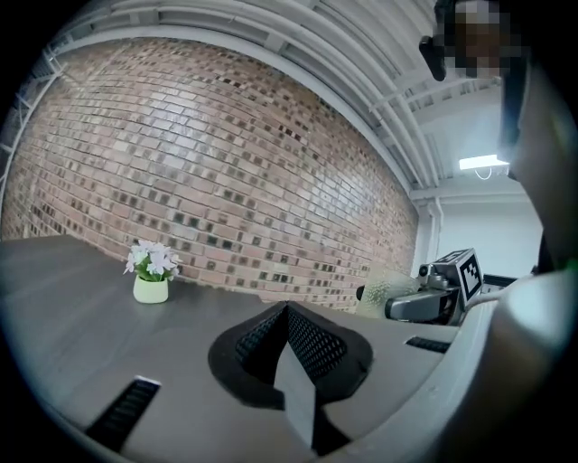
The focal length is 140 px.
<question>nearer the camera? the cup at (x=383, y=290) or the spot at (x=190, y=325)
Answer in JSON.</question>
<answer>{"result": "cup at (x=383, y=290)"}</answer>
<question>Nearer to camera: the spot at (x=223, y=263), or the spot at (x=305, y=221)? Answer in JSON.</question>
<answer>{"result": "spot at (x=223, y=263)"}</answer>
<question>If you measured straight from the cup at (x=383, y=290) to the spot at (x=256, y=204) with a ruler, what would you get in centimetres? Answer in JSON.</question>
<answer>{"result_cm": 68.4}</answer>
